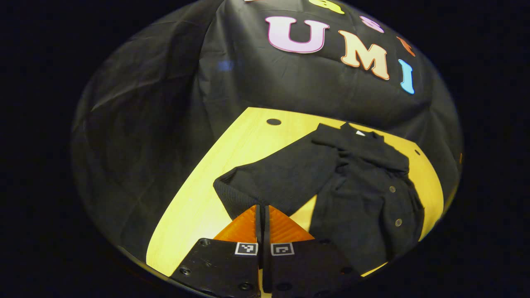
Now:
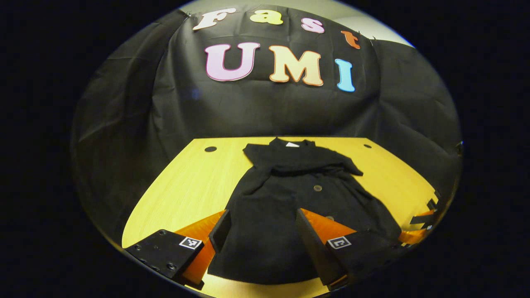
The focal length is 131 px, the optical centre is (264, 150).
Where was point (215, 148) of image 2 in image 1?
[279, 121]
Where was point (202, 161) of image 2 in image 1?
[267, 134]
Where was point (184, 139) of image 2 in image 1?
[234, 108]
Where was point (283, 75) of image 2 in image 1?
[354, 60]
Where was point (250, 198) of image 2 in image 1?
[342, 192]
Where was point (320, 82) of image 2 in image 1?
[387, 77]
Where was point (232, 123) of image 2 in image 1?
[294, 98]
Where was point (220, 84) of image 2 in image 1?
[285, 54]
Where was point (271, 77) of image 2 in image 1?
[343, 59]
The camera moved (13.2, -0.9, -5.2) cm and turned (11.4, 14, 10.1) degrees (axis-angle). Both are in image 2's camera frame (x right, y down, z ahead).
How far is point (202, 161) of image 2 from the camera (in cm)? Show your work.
Match in image 1: (267, 134)
Lens distortion: too large to triangulate
Estimated depth ≈ 39.9 cm
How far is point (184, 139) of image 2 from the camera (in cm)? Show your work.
Match in image 1: (234, 108)
Lens distortion: too large to triangulate
Estimated depth ≈ 72.8 cm
